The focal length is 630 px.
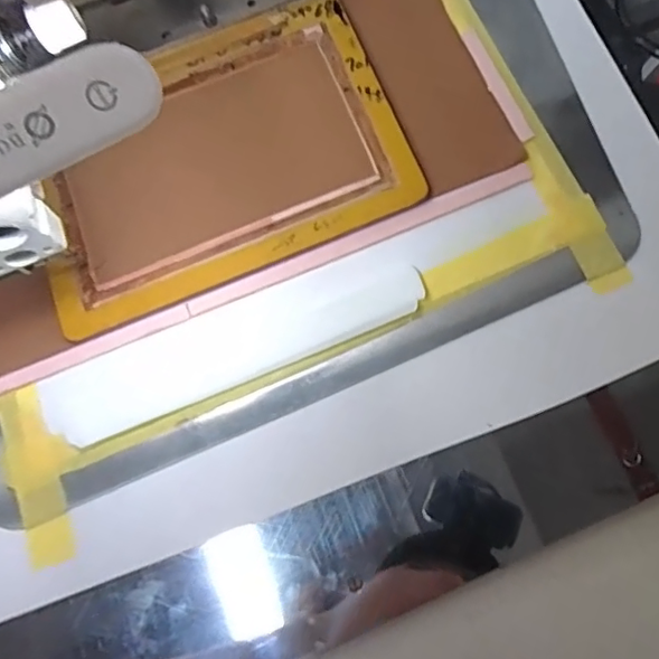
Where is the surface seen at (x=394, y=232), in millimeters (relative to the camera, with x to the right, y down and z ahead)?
(41, -59, 378)

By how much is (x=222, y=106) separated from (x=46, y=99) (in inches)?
8.64

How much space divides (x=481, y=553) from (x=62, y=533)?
0.23 m

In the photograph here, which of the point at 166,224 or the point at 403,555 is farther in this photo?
the point at 166,224

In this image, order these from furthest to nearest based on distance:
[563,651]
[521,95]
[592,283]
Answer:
1. [521,95]
2. [592,283]
3. [563,651]

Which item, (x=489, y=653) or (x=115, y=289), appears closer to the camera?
(x=489, y=653)

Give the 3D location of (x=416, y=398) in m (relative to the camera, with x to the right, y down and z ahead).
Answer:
(0.051, 0.039, 0.359)

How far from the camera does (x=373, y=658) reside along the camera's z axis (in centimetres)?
33.7

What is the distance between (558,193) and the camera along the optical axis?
365 millimetres

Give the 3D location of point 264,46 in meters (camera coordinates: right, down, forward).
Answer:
(-0.041, -0.189, 0.425)

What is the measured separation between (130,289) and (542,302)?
24.5cm

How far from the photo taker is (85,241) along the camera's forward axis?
16.10 inches

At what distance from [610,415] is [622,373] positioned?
25 millimetres

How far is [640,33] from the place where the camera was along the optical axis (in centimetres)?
39.1

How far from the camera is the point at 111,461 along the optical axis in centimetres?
37.5

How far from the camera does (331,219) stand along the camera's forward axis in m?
0.39

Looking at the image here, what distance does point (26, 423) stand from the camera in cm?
39.3

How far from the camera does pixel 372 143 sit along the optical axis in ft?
1.29

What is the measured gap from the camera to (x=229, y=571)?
0.35 m

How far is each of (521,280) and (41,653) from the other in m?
0.32

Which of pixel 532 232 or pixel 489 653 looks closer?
pixel 489 653

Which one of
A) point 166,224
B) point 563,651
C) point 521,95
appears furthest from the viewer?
point 166,224

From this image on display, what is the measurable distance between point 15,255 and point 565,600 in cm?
31.8
